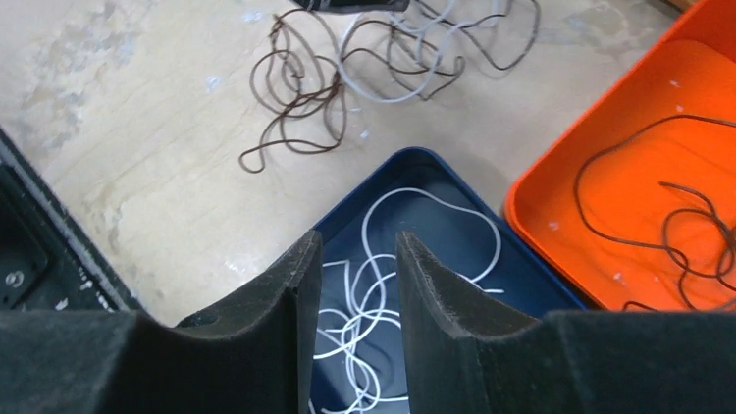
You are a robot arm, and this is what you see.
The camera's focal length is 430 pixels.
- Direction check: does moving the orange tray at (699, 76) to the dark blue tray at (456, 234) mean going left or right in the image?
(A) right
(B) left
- (B)
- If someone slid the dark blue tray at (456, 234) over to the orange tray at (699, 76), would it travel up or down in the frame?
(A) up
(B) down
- (A)
